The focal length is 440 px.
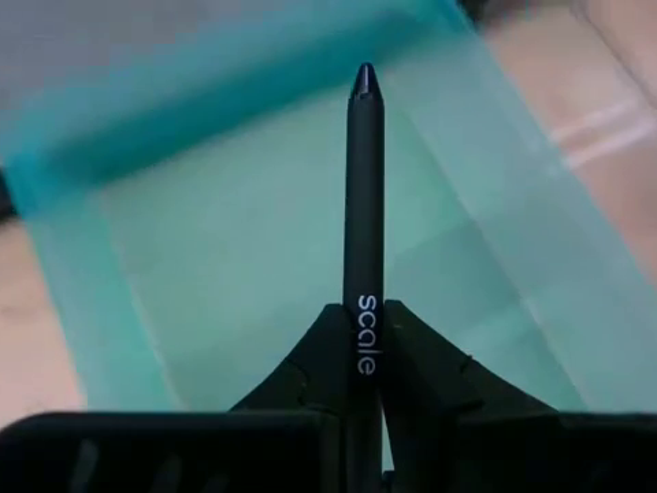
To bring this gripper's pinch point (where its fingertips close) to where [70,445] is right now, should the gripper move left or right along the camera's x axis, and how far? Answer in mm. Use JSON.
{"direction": "left", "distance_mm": 26}

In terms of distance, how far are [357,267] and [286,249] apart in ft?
0.382

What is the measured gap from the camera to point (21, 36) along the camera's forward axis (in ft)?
0.765

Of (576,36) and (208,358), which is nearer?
(208,358)

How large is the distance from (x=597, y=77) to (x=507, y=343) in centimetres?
16.3

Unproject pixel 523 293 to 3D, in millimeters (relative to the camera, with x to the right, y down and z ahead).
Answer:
(94, 23, 217)

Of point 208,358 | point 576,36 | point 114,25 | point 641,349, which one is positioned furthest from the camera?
point 576,36

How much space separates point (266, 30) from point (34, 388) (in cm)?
20.6

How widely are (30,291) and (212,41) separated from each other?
0.156 m

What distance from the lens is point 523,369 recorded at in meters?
0.207

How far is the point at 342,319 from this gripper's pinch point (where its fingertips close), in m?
0.018

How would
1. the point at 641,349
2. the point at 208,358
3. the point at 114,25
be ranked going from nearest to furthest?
the point at 208,358 → the point at 641,349 → the point at 114,25

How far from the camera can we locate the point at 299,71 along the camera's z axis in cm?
22.5

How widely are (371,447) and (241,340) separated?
0.404 feet

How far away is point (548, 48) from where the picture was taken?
0.258 metres

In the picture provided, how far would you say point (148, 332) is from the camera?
0.196 metres

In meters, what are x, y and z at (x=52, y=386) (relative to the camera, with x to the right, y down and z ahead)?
(-0.121, 0.061, 0.187)

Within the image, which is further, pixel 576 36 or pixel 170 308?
pixel 576 36

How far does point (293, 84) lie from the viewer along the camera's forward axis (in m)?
0.226

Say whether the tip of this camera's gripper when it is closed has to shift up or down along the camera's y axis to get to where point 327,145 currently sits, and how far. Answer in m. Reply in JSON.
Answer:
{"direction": "up", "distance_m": 0.072}

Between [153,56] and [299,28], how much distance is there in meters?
0.081

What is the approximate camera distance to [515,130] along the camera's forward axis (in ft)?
0.793

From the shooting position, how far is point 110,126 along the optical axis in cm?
21.2

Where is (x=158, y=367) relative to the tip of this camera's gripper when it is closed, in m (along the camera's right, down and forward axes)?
(-0.081, 0.033, 0.082)

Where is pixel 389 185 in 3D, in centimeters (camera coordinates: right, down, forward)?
(3.0, -3.1, 22.6)

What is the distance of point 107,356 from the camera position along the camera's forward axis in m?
0.191

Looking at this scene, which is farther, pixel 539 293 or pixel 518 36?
pixel 518 36
